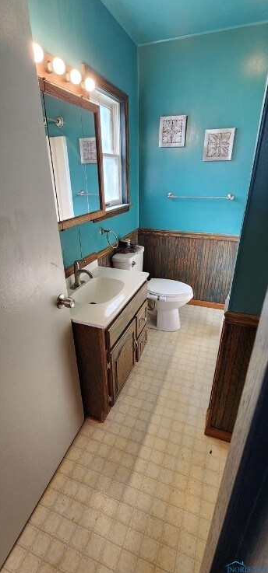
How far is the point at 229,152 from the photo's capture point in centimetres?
224

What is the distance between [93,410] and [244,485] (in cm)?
127

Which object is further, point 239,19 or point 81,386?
point 239,19

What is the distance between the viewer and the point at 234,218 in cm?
245

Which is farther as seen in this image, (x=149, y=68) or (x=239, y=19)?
(x=149, y=68)

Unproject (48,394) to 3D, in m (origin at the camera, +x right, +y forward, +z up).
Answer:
(-0.39, 1.15, -0.49)

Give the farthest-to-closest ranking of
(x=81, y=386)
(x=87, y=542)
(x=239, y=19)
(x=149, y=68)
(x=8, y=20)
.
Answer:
(x=149, y=68)
(x=239, y=19)
(x=81, y=386)
(x=87, y=542)
(x=8, y=20)

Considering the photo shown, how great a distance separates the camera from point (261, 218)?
3.18 feet

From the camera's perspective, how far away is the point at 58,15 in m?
1.27

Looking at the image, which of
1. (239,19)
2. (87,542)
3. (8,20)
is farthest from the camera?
(239,19)

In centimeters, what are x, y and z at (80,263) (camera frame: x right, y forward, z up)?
(-34, 160, 15)

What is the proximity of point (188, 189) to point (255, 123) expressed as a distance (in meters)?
0.75

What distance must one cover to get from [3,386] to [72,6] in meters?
1.95

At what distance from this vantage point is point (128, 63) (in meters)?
2.07

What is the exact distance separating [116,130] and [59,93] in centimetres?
100

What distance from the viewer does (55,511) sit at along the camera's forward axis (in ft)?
3.78

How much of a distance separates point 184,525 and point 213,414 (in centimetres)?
50

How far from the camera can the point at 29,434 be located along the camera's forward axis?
1049 mm

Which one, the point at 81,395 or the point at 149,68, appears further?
the point at 149,68

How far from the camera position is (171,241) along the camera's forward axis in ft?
9.03

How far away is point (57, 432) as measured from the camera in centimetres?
126

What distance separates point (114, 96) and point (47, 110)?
100 centimetres

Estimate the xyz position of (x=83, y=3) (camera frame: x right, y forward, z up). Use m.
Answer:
(-0.29, 1.45, 1.67)
